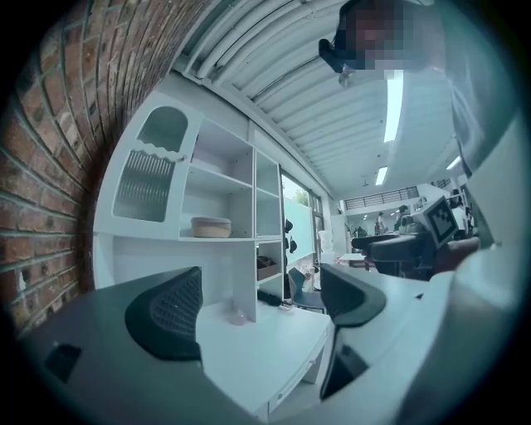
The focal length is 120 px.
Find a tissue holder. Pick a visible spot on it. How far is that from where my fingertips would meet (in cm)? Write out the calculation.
Where the fingertips would meet: at (272, 266), depth ≈ 11.0 cm
Tissue holder: at (211, 227), depth ≈ 56.2 cm
Ahead = object depth - fingertip depth = 56.2 - 11.0 = 45.2 cm
Right of the fingertips ≈ -26.0 cm
Down from the fingertips ≈ 3.3 cm
Straight-line distance = √(ahead² + right² + down²) = √(45.2² + (-26.0)² + 3.3²) = 52.2 cm
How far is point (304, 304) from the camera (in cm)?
125.9
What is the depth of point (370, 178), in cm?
342.4
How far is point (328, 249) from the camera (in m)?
2.642
